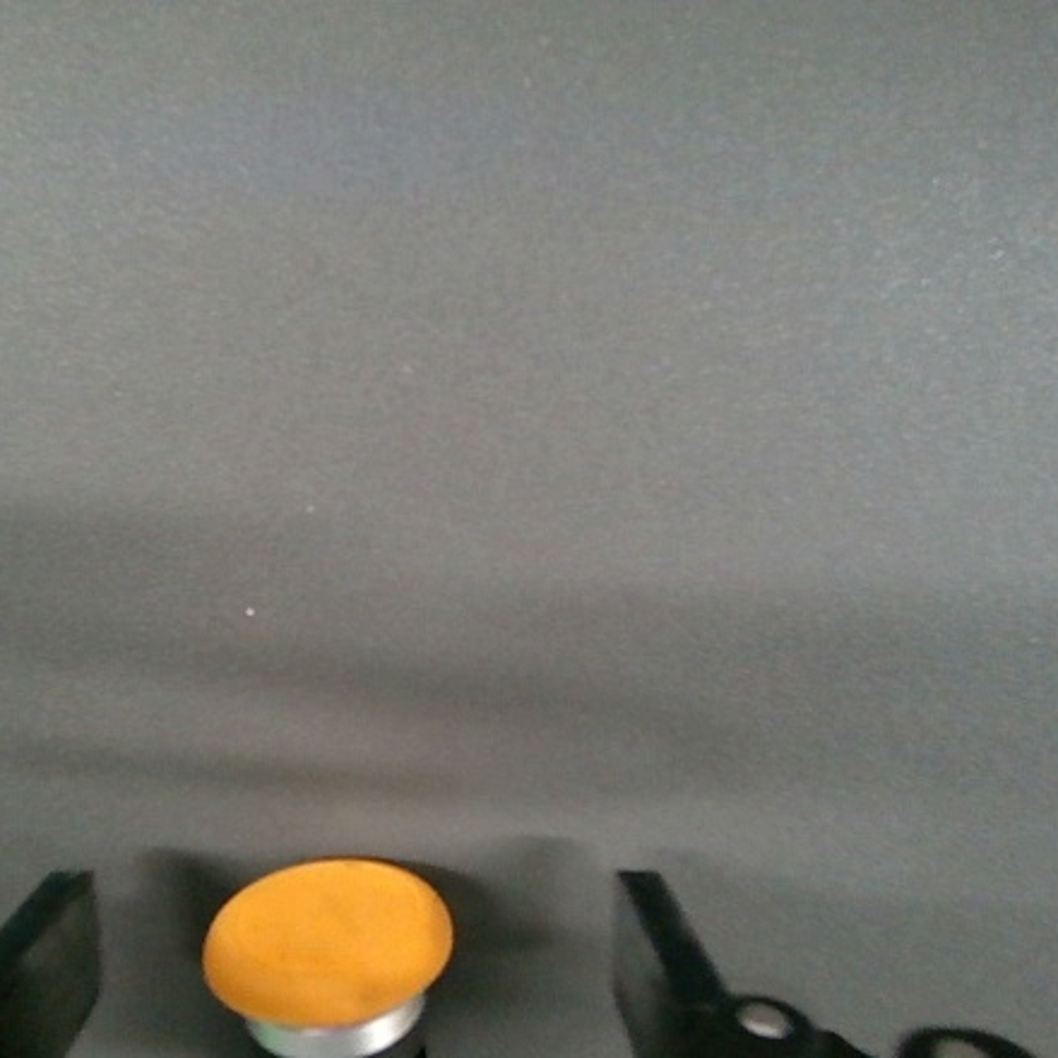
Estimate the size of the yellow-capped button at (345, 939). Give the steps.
Actual span ≈ 4.0 cm
Opposite edges: (205, 975), (448, 914)
Apparent span = sqrt((448 - 205)^2 + (975 - 914)^2) = 251 px
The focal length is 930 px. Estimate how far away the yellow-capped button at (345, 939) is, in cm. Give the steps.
Distance from the camera = focal length * actual span / apparent span = 930 * 4.0 / 251 = 14.8 cm
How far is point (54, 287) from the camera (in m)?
0.149
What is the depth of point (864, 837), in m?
0.162
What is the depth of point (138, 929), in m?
0.168
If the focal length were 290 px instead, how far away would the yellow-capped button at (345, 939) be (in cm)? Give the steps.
Distance from the camera = focal length * actual span / apparent span = 290 * 4.0 / 251 = 4.6 cm
